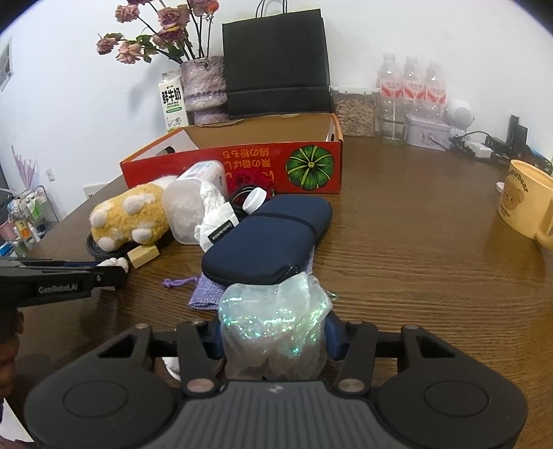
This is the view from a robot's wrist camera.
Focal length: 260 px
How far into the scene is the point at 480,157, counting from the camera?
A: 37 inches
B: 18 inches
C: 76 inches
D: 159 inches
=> B
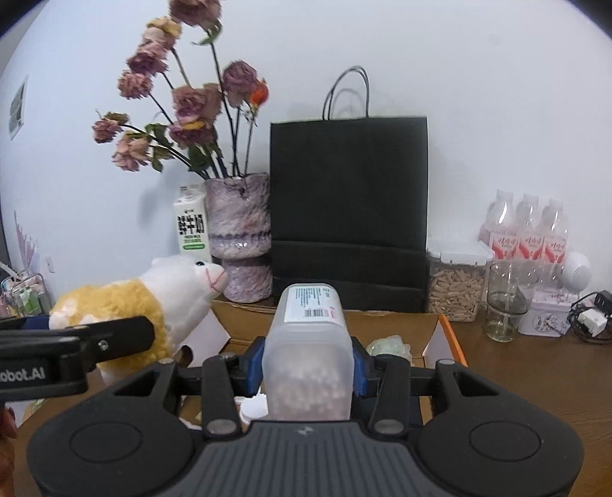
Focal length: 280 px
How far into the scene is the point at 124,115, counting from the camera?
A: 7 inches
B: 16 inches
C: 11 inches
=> B
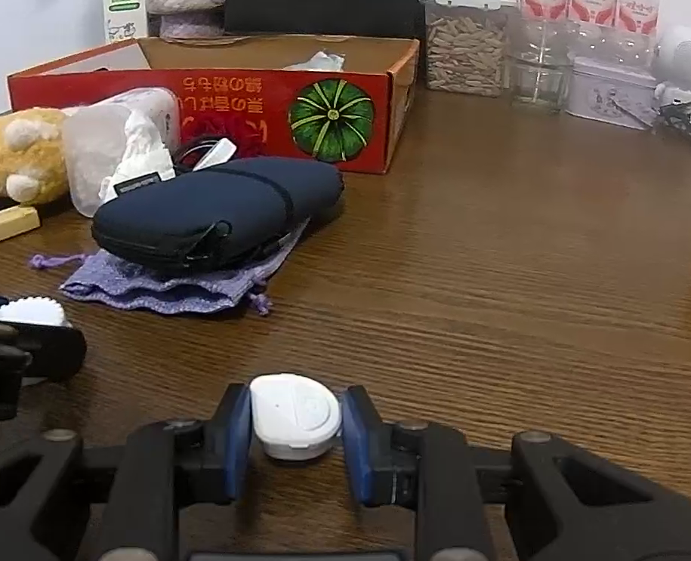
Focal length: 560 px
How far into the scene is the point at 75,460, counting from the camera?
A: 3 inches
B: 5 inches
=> A
